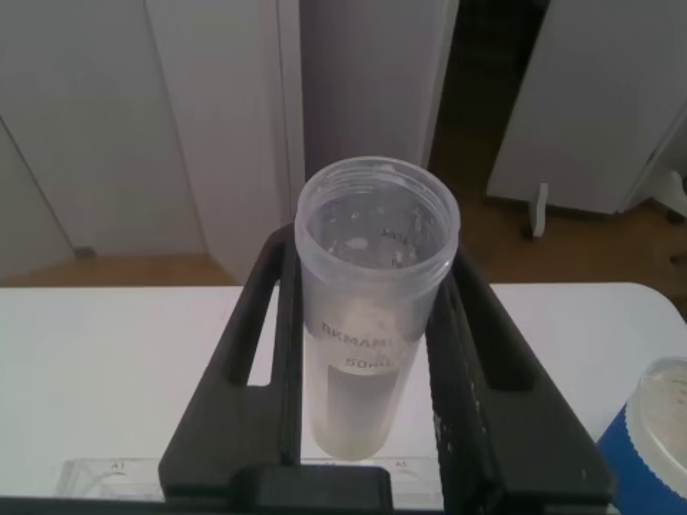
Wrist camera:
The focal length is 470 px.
The distance of the partition panels located at (82,129) from the surface at (98,105) is about 8.4 centimetres.
Of the surface at (218,241) and the partition panels located at (82,129), the more distant from the viewpoint is the surface at (218,241).
Out of the surface at (452,129) and the surface at (26,103), the one further from the camera is the surface at (452,129).
Of the surface at (13,434) and the surface at (98,105), the one farther from the camera is the surface at (98,105).
In this image, the depth of the surface at (421,27) is roughly 80.4 centimetres.
The z-distance from the camera to the surface at (42,226) is 123.7 centimetres.
